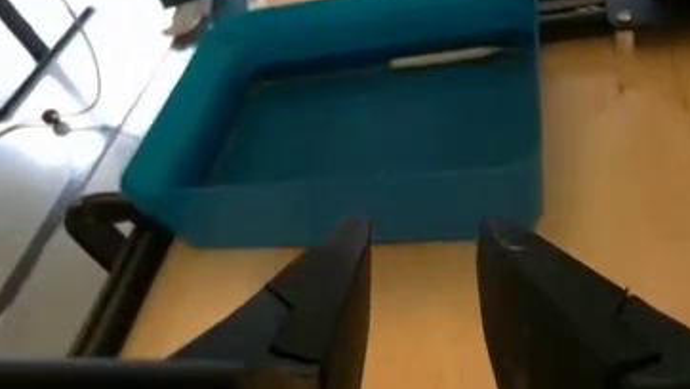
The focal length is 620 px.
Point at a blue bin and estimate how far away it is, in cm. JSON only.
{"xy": [304, 138], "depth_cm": 45.6}
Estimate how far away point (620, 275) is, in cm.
30.9
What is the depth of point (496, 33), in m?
0.45
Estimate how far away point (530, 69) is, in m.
0.43
